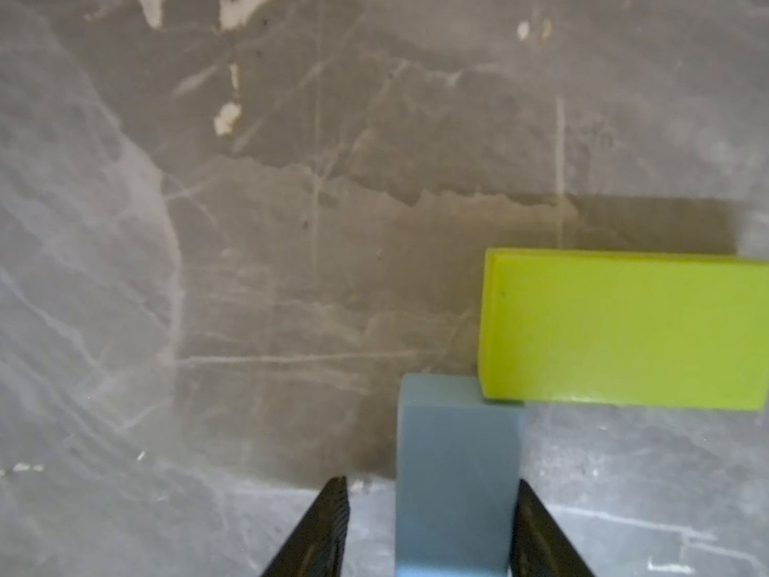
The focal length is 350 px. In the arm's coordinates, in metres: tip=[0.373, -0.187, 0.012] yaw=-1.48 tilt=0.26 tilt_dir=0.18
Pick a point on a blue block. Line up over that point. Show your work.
Blue block: at (460, 433)
Spot straight below the gripper: (420, 499)
Error right in the picture ≈ 0.009 m
Error up in the picture ≈ 0.025 m
Picture right, in the arm's axes = (cos(yaw), sin(yaw)) = (cos(-1.48), sin(-1.48)) = (0.091, -0.996)
Picture up, in the arm's axes = (-sin(yaw), cos(yaw)) = (0.996, 0.091)
Move = error right · picture right + error up · picture up = 0.009 · (0.091, -0.996) + 0.025 · (0.996, 0.091) = (0.026, -0.007) m
New position = tip + move = (0.373, -0.187) + (0.026, -0.007) = (0.399, -0.194) m
Length of the move = √(0.026² + (-0.007)²) = 0.027 m
Already lined up (within 0.02 m)? 0.027 ≥ 0.02, so no
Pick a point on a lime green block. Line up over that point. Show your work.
Lime green block: at (658, 330)
Spot straight below the gripper: (420, 499)
Error right in the picture ≈ 0.050 m
Error up in the picture ≈ 0.049 m
Picture right, in the arm's axes = (cos(yaw), sin(yaw)) = (cos(-1.48), sin(-1.48)) = (0.091, -0.996)
Picture up, in the arm's axes = (-sin(yaw), cos(yaw)) = (0.996, 0.091)
Move = error right · picture right + error up · picture up = 0.050 · (0.091, -0.996) + 0.049 · (0.996, 0.091) = (0.053, -0.045) m
New position = tip + move = (0.373, -0.187) + (0.053, -0.045) = (0.426, -0.232) m
Length of the move = √(0.053² + (-0.045)²) = 0.070 m
Already lined up (within 0.02 m)? 0.070 ≥ 0.02, so no
